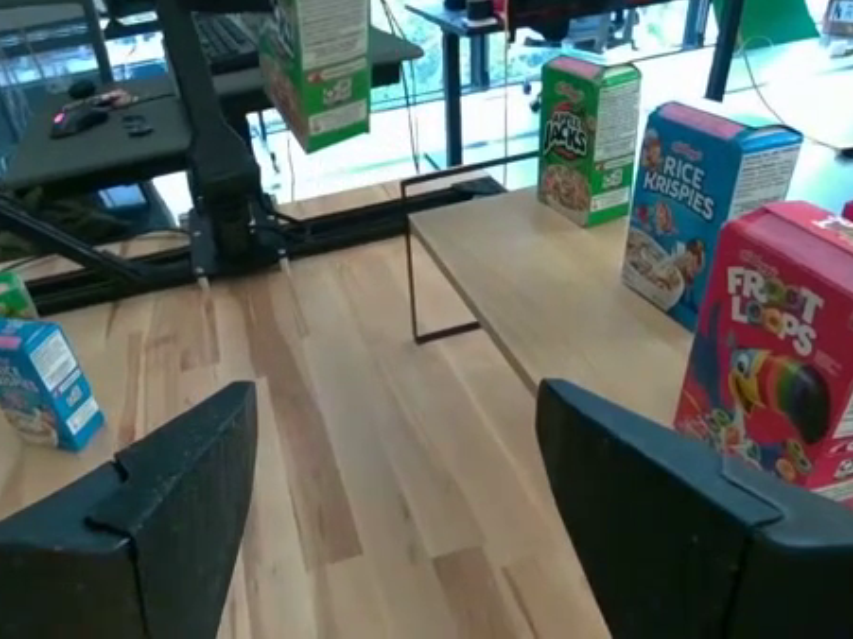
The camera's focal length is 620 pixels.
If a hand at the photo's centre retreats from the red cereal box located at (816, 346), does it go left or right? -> Left.
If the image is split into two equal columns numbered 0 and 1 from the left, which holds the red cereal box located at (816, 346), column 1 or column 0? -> Column 1.
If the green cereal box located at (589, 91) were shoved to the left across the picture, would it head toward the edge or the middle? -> The middle.
